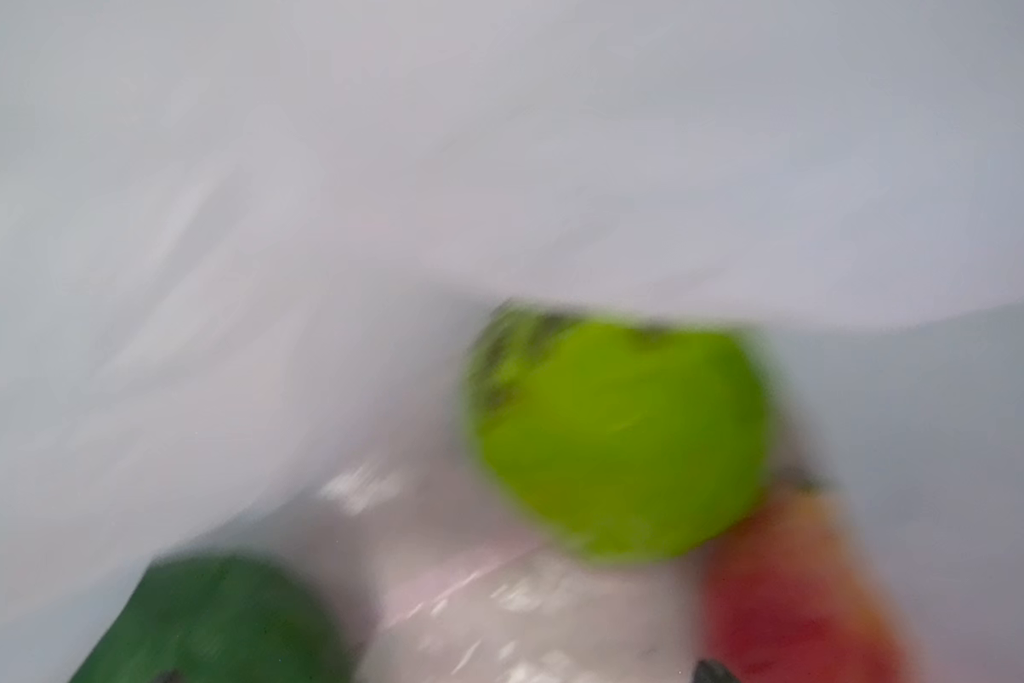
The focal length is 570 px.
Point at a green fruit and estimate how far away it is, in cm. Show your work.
Location: (617, 418)
Endpoints: (469, 422), (765, 459)
Size in pixels = √((765 - 469)² + (459 - 422)²) = 298 px
Physical size ≈ 6.6 cm
Depth = focal length · physical size / size in pixels = 570 · 6.6 / 298 = 12.6 cm
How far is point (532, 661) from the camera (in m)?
0.18
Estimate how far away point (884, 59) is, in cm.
18.1
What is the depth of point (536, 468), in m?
0.13
